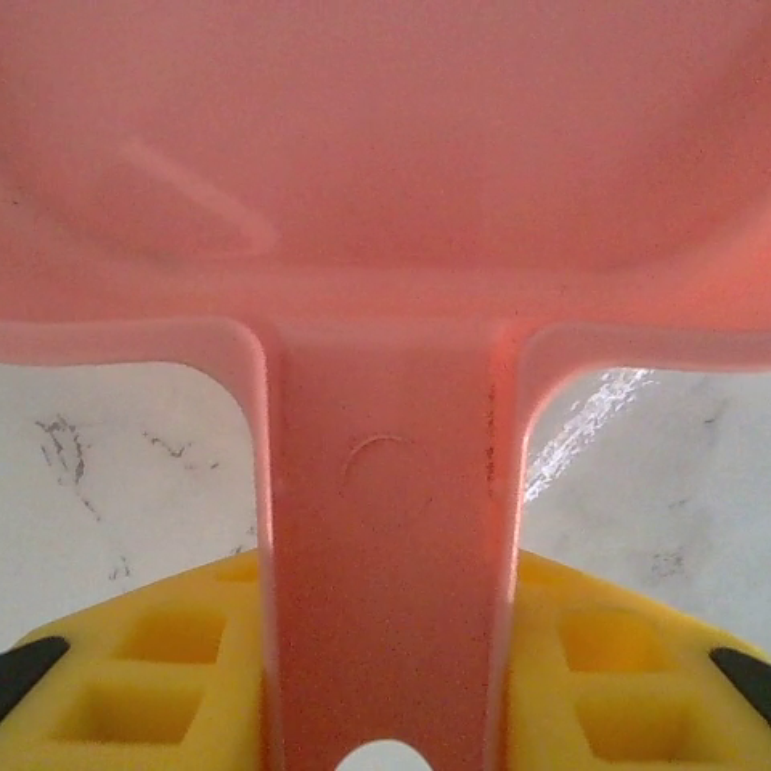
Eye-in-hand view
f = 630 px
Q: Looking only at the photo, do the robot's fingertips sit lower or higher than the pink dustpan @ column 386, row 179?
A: lower
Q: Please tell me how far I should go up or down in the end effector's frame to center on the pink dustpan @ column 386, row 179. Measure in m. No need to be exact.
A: up: 0.05 m
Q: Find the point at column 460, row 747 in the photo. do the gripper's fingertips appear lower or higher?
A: higher
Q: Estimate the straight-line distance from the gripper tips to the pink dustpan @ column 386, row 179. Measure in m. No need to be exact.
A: 0.06 m
